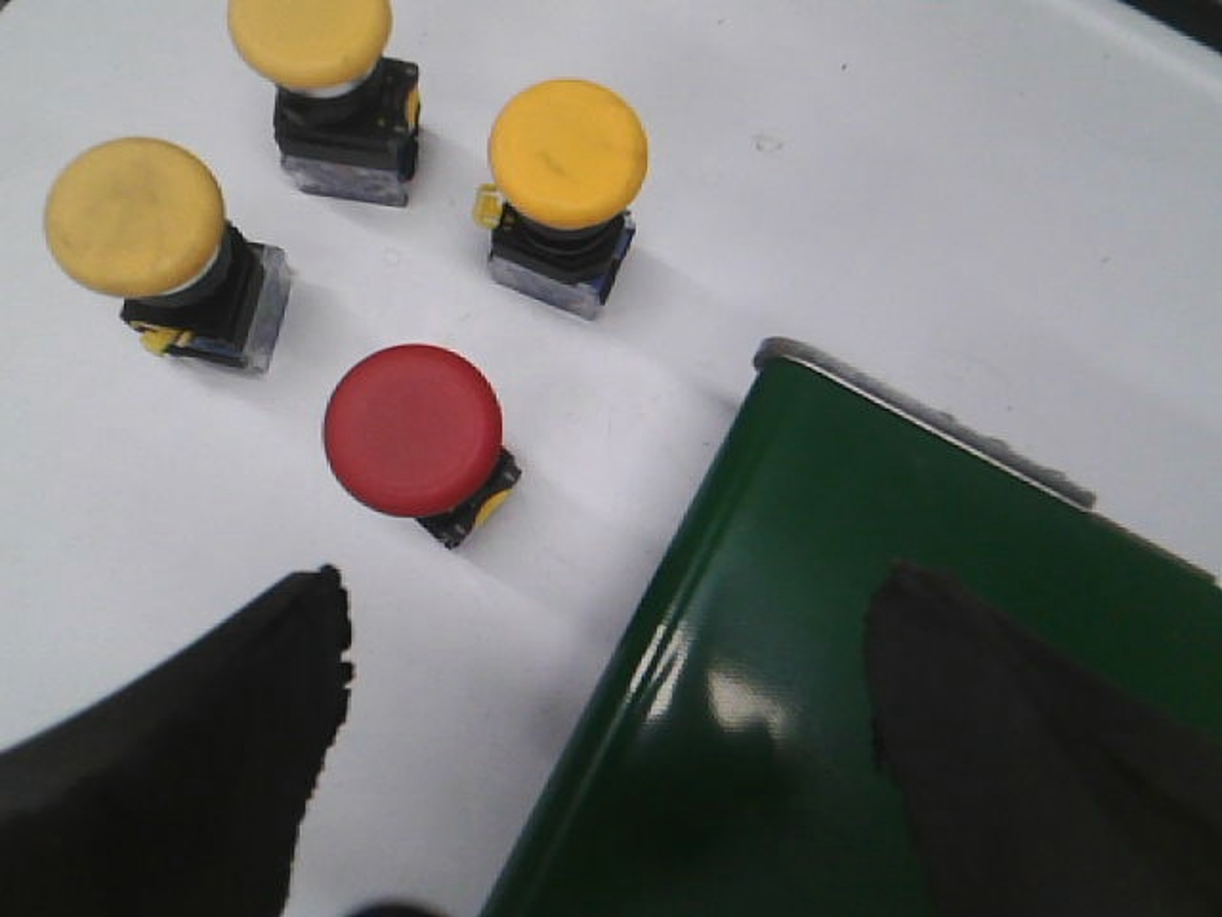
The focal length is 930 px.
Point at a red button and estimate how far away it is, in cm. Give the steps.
Location: (413, 411)
Edge pixels: (352, 369), (475, 492)
Size in pixels = √((475 - 352)² + (492 - 369)²) = 174 px
True size ≈ 3.8 cm
Distance from the camera = focal length × true size / size in pixels = 930 × 3.8 / 174 = 20.3 cm
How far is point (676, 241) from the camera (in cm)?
29.9
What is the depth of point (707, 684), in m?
0.202
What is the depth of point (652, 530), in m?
0.277
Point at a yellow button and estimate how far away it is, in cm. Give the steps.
Location: (566, 144)
Edge pixels: (489, 154), (646, 154)
Size in pixels = 646 - 489 = 157 px
True size ≈ 3.7 cm
Distance from the camera = focal length × true size / size in pixels = 930 × 3.7 / 157 = 21.9 cm
